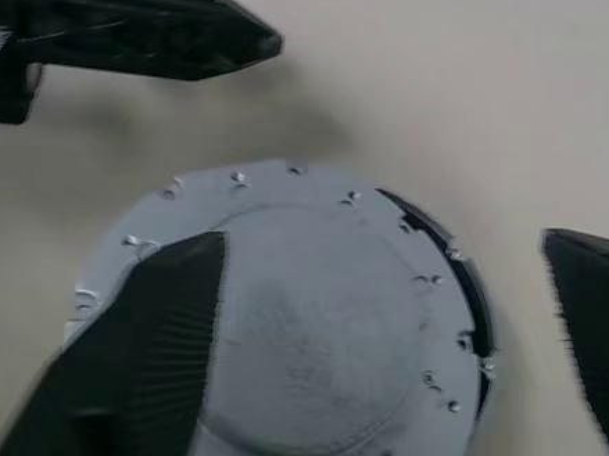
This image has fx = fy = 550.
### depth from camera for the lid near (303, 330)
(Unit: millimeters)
~134 millimeters

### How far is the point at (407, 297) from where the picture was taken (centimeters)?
~14.1 centimeters

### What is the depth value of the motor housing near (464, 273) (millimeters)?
~149 millimeters

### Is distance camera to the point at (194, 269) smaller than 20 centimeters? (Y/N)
Y

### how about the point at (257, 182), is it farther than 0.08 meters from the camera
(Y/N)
Y

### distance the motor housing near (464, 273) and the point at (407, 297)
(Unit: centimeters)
~2.0 centimeters

